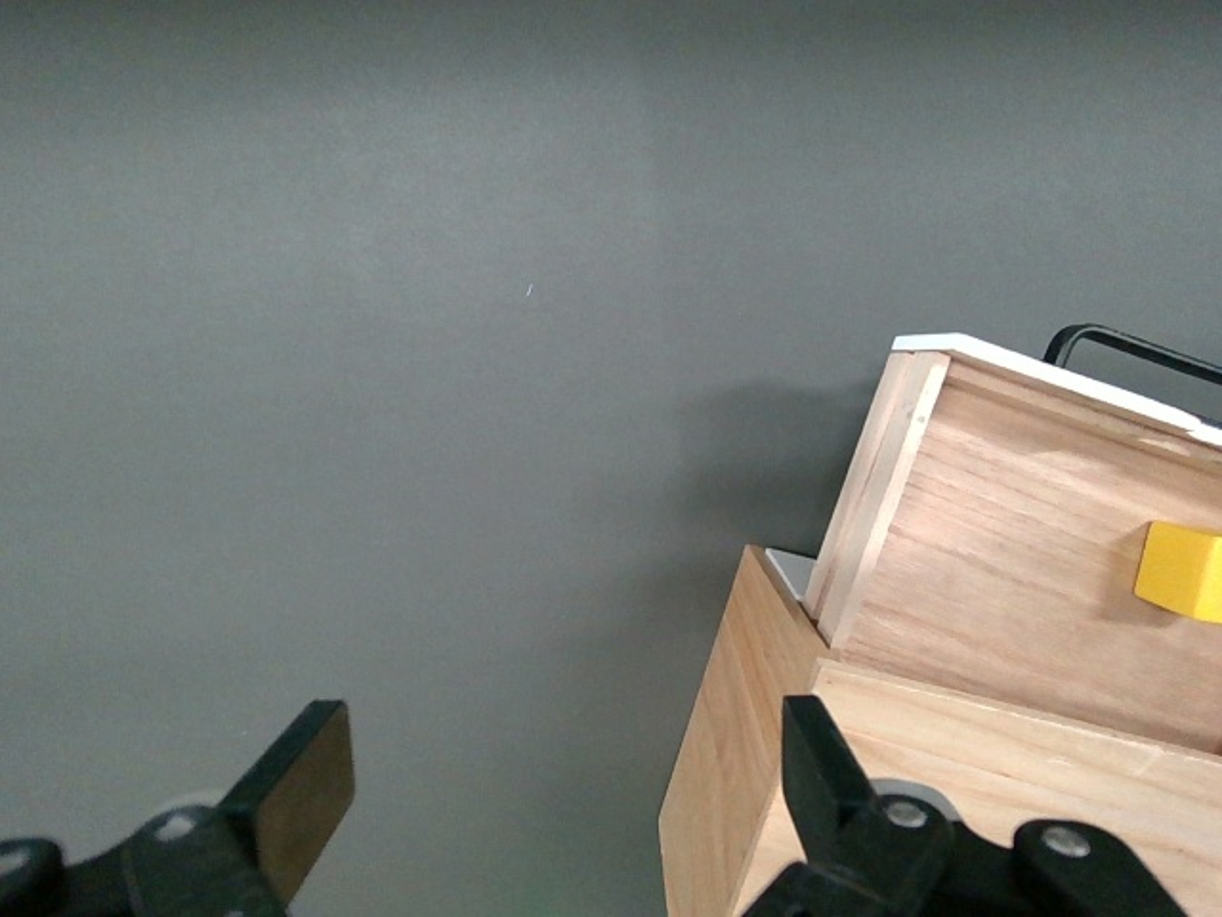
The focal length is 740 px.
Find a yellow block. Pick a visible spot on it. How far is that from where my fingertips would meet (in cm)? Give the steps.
Where the fingertips would meet: at (570, 746), depth: about 16.4 cm
Yellow block: at (1180, 558), depth: about 44.2 cm
Forward = object depth - fingertip depth = 44.2 - 16.4 = 27.8 cm
Right of the fingertips: about 35.0 cm
Down from the fingertips: about -0.7 cm
Total distance = sqrt(forward^2 + right^2 + down^2) = sqrt(27.8^2 + 35.0^2 + (-0.7)^2) = 44.7 cm
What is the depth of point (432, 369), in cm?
55.5
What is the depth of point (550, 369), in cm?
55.6
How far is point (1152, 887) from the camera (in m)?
0.090
